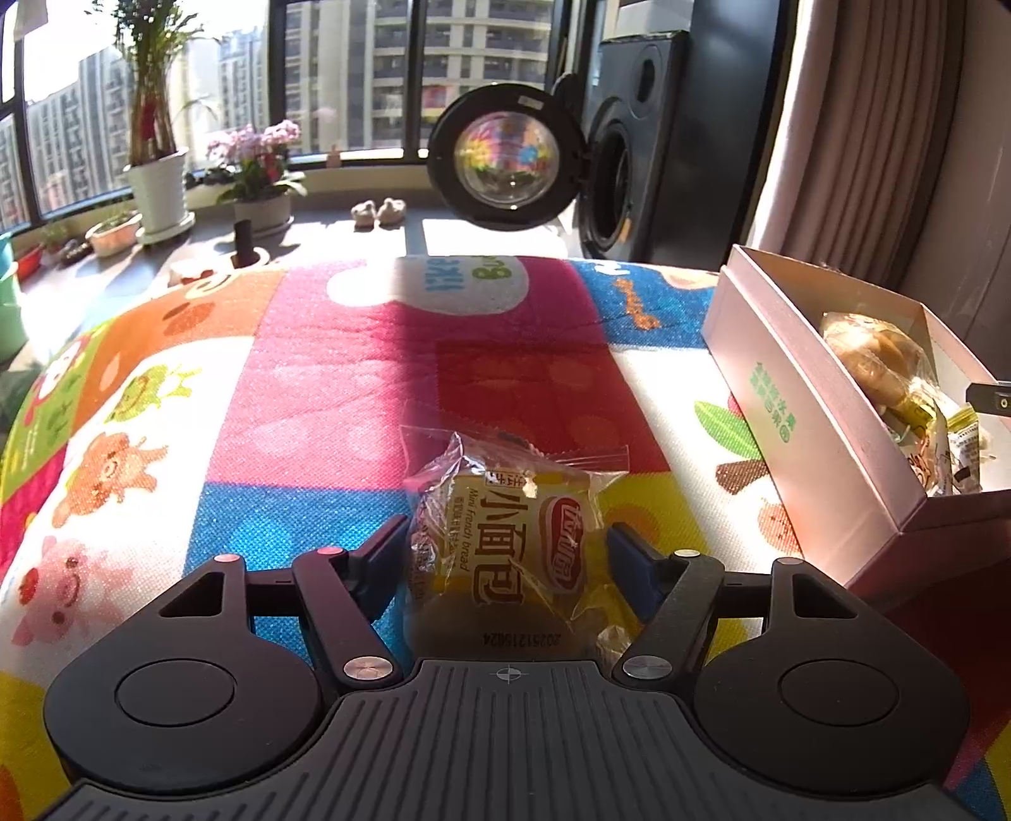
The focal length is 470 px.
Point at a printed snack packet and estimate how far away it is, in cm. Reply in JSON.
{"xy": [507, 566], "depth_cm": 11.4}
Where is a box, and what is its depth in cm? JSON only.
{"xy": [865, 520], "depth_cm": 13.7}
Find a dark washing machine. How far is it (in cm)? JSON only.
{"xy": [658, 167], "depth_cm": 85.6}
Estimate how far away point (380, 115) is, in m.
1.865
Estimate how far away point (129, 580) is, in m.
0.121
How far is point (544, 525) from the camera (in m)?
0.121
